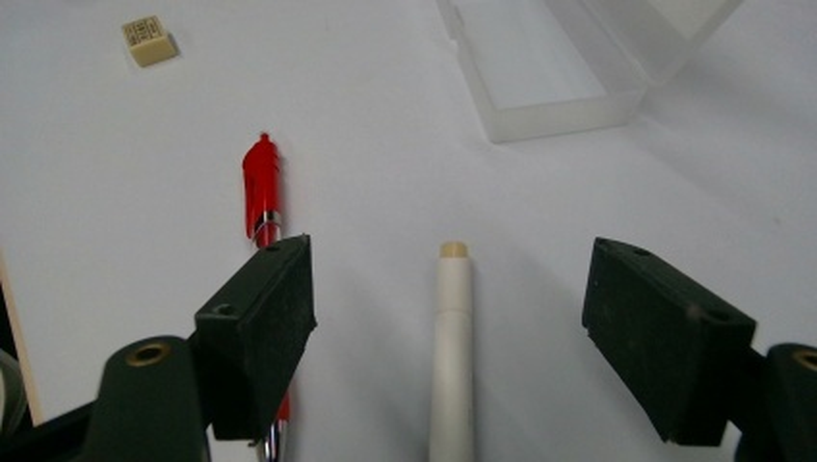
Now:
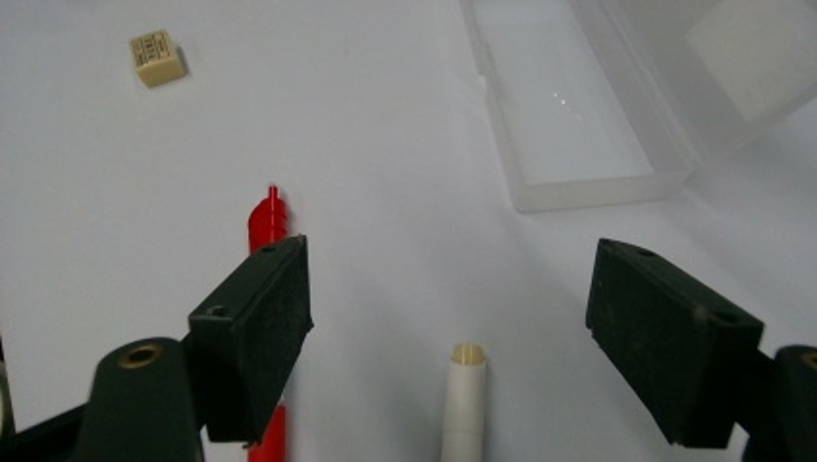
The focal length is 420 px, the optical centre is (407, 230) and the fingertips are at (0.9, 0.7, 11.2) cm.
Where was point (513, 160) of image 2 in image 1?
[485, 98]
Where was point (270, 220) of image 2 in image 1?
[264, 160]
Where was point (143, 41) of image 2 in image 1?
[135, 25]
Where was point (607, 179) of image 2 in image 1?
[572, 103]
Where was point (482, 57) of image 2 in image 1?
[454, 23]
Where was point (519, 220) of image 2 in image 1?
[495, 150]
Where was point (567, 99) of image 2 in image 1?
[525, 46]
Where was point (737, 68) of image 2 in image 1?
out of view
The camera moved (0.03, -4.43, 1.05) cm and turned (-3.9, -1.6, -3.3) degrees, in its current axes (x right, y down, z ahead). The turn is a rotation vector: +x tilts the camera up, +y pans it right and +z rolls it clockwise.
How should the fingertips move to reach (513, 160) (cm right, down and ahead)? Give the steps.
In image 1: (485, 98)
Lens distortion: small
With the camera's turn undone = (485, 98) rotated by (3.9, 1.6, 3.3) degrees = (508, 70)
Shift in y = 70 - 160 = -90 px
Pixels from centre = 70 - 230 = -160 px
Depth = (focal length * move down - pixels from centre * move ahead) / shift = (420 * (-4.43) - (-160) * 1.05) / (-90) = (-1860.6 - (-168)) / (-90) = -1692.6 / (-90) = 18.8 cm
Right of the camera = (x - centre x) * depth / focal length = (513 - 407) * 18.8 / 420 = 4.7 cm
Down from the camera = (y - centre y) * depth / focal length = (160 - 230) * 18.8 / 420 = -3.1 cm
Offset = (right, down, depth) - fingertips = (4.7, -3.1, 18.8) - (0.9, 0.7, 11.2) = (3.8, -3.8, 7.6) cm
Between the fingers? no
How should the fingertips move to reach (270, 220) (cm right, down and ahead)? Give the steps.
In image 1: (264, 160)
Lens distortion: small
With the camera's turn undone = (264, 160) rotated by (3.9, 1.6, 3.3) degrees = (280, 123)
Shift in y = 123 - 220 = -97 px
Pixels from centre = 123 - 230 = -107 px
Depth = (focal length * move down - pixels from centre * move ahead) / shift = (420 * (-4.43) - (-107) * 1.05) / (-97) = (-1860.6 - (-112.35)) / (-97) = -1748.25 / (-97) = 18.0 cm
Right of the camera = (x - centre x) * depth / focal length = (270 - 407) * 18.0 / 420 = -5.9 cm
Down from the camera = (y - centre y) * depth / focal length = (220 - 230) * 18.0 / 420 = -0.4 cm
Offset = (right, down, depth) - fingertips = (-5.9, -0.4, 18.0) - (0.9, 0.7, 11.2) = (-6.8, -1.1, 6.8) cm
Between the fingers? no
